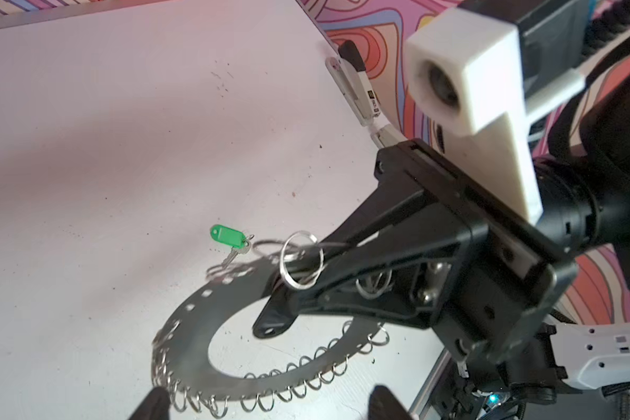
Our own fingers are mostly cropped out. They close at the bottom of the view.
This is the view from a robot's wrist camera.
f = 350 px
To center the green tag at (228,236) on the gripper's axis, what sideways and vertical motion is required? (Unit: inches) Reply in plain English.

To center the green tag at (228,236) on the tool axis, the gripper moves 2.1 inches left and 6.3 inches down.

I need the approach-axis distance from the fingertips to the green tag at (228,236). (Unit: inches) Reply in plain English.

The axial distance from the jaws to the green tag at (228,236) is 13.7 inches.

